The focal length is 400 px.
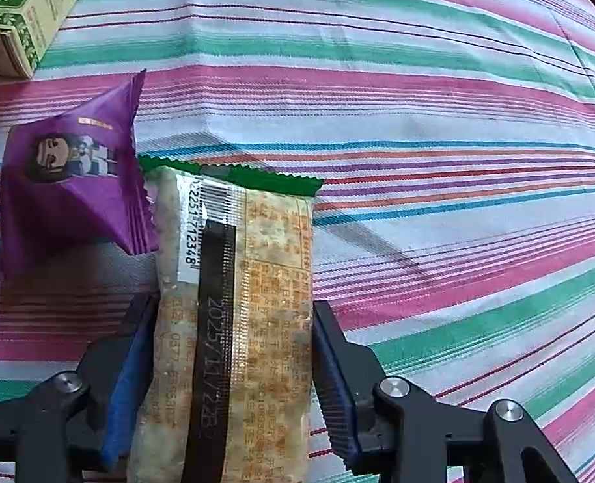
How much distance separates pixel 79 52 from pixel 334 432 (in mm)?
166

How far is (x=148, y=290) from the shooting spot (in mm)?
119

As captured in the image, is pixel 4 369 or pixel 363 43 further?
pixel 363 43

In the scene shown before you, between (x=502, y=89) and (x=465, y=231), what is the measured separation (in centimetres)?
10.6

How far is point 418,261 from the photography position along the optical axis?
5.97 inches

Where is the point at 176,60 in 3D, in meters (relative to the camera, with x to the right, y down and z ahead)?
(-0.048, -0.074, 0.147)

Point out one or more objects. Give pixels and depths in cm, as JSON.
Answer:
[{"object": "striped tablecloth", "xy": [364, 41], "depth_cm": 18.1}, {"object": "green-edged cracker packet", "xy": [233, 321], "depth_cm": 10.0}, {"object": "green box", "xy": [25, 2], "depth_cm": 10.4}]

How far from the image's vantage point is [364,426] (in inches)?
3.00

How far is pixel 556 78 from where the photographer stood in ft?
0.773

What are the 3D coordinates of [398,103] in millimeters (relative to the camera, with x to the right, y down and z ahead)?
(48, -62, 174)

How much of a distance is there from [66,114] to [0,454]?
8.7 cm

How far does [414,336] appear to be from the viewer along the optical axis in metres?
0.142

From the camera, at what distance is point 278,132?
0.150 metres

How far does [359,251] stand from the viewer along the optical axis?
145mm

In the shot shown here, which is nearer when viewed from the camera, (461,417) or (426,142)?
(461,417)

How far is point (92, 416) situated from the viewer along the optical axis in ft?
0.221

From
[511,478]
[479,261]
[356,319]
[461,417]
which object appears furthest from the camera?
[479,261]

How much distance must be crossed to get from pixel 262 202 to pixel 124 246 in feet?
0.129
